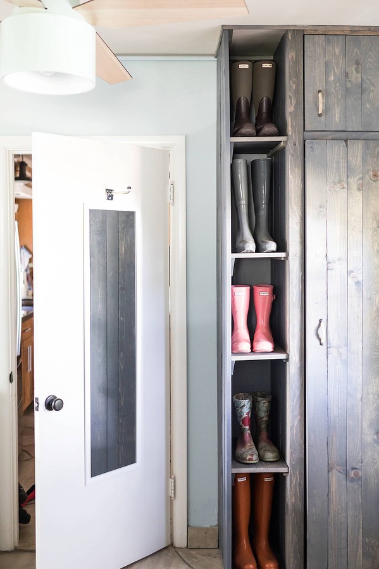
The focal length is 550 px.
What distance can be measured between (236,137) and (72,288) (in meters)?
1.00

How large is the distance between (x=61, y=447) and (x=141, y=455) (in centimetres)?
45

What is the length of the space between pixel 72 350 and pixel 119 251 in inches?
20.2

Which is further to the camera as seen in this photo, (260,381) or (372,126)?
(260,381)

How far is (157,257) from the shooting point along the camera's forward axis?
2744 millimetres

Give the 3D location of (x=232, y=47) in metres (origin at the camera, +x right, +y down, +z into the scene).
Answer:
(0.20, -1.13, 2.56)

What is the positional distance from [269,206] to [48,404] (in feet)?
4.50

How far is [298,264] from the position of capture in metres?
2.41

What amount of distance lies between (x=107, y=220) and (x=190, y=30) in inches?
36.2

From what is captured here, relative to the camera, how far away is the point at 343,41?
236cm

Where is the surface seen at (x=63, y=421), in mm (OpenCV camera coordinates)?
(-562, 609, 2453)

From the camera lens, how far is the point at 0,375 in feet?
9.09

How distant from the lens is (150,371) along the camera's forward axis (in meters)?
2.74

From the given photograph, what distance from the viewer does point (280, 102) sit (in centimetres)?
247

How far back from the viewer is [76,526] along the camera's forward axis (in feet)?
8.18

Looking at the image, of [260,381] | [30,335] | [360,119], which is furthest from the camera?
[30,335]

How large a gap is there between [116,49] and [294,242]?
1259mm

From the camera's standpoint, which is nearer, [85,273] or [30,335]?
[85,273]

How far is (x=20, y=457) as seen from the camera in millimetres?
3963

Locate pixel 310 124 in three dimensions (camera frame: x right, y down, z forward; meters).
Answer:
(0.53, -0.70, 2.36)

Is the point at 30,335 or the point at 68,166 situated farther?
the point at 30,335

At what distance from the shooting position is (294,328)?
242 centimetres

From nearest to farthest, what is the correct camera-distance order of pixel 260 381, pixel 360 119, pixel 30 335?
1. pixel 360 119
2. pixel 260 381
3. pixel 30 335
